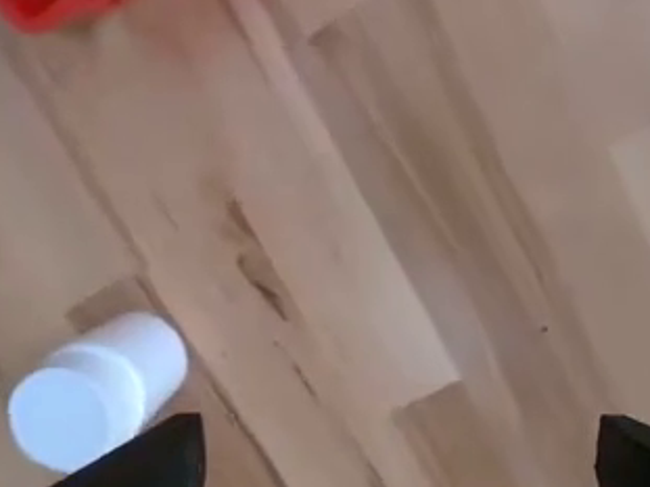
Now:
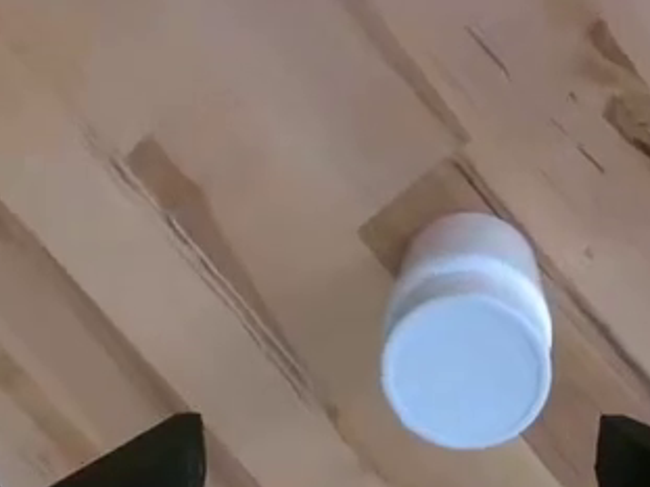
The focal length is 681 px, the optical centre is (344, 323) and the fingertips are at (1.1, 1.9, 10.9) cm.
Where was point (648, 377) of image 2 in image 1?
[262, 449]
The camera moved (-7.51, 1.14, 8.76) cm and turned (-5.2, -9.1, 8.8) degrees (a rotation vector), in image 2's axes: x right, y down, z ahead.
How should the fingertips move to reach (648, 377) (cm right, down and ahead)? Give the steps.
Same point in image 1: (262, 449)
Lens distortion: small
Corrected for the turn = (262, 449) rotated by (5.2, 9.1, -8.8) degrees = (386, 388)
Parallax in x = 386 - 648 = -262 px
Pixels from centre = 386 - 344 = 42 px
Depth = (focal length * move right - pixels from centre * move ahead) / parallax = (681 * (-7.51) - 42 * 8.76) / (-262) = (-5114.31 - 367.92) / (-262) = -5482.23 / (-262) = 20.9 cm
Right of the camera = (x - centre x) * depth / focal length = (648 - 344) * 20.9 / 681 = 9.3 cm
Down from the camera = (y - centre y) * depth / focal length = (377 - 323) * 20.9 / 681 = 1.7 cm
From the fingertips = (right, down, depth) - fingertips = (9.3, 1.7, 20.9) - (1.1, 1.9, 10.9) = (8.2, -0.2, 10.0) cm
Would closing now pinch that exact spot? no
